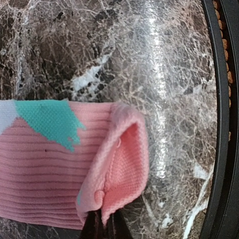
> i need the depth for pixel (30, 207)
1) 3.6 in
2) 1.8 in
1
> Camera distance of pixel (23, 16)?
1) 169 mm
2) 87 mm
2
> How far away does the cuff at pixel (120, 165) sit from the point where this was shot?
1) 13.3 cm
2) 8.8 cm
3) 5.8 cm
2
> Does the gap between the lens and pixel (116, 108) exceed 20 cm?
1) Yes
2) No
2
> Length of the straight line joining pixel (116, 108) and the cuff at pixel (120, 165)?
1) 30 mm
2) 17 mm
1
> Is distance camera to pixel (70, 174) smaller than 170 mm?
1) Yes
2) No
1
